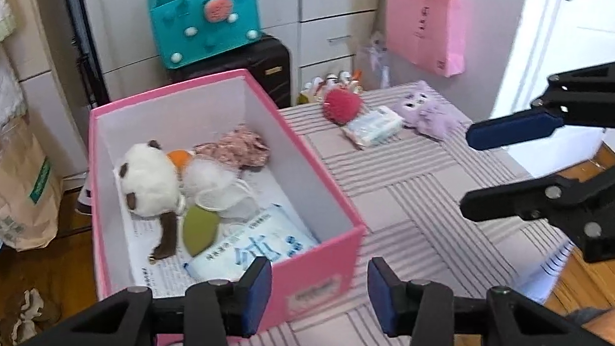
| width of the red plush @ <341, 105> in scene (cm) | 5.6 |
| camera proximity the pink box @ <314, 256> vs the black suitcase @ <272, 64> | pink box |
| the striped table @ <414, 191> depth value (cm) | 46.6 |
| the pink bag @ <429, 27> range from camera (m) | 1.051 |
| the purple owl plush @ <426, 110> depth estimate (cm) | 54.4 |
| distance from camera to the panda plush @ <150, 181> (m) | 0.376 |
